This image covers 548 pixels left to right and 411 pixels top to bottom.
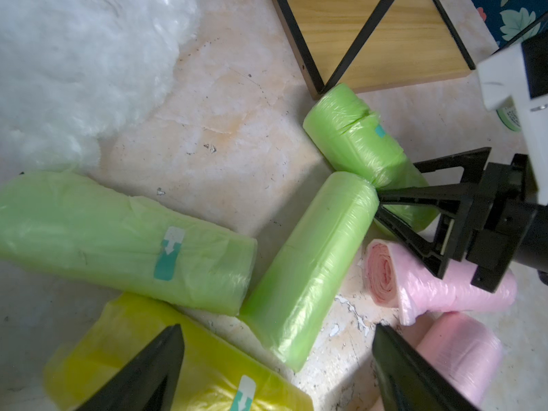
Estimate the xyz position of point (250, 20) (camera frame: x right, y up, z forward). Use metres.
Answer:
(-0.026, 0.193, 0.259)

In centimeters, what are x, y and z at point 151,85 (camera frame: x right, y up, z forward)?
(-7.9, 7.3, 15.3)

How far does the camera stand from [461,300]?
188 mm

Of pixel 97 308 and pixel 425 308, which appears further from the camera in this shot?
pixel 425 308

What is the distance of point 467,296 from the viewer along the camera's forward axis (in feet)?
0.618

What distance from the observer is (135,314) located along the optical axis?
12.4 cm

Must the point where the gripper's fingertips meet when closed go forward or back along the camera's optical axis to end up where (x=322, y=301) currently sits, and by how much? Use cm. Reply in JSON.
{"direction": "forward", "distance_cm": 5.9}

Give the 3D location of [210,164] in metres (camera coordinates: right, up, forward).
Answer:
(-0.054, 0.033, 0.202)

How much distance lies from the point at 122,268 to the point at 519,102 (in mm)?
221

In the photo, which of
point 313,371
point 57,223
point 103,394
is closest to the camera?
point 103,394

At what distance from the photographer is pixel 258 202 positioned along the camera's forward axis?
0.670 ft

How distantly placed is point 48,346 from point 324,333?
0.185m

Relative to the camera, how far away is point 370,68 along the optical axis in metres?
0.282

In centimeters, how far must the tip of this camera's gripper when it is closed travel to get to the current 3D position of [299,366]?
6.9

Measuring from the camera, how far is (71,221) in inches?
4.82

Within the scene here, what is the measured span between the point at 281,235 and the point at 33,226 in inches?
5.98

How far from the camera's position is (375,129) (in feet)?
0.624

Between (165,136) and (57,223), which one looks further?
(165,136)

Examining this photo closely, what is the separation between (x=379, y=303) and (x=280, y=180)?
13.4 centimetres

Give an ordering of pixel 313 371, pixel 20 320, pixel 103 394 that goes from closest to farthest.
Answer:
pixel 103 394, pixel 20 320, pixel 313 371

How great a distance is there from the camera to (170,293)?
131 mm

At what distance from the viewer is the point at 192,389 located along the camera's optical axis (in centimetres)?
11.6

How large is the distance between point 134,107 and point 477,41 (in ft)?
1.813

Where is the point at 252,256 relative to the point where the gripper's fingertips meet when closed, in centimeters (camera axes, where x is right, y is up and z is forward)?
(-1.7, 2.1, 5.3)

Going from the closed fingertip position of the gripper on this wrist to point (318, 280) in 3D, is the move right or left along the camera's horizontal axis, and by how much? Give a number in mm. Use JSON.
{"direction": "right", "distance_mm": 26}

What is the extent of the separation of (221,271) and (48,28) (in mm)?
138

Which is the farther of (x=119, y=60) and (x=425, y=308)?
(x=425, y=308)
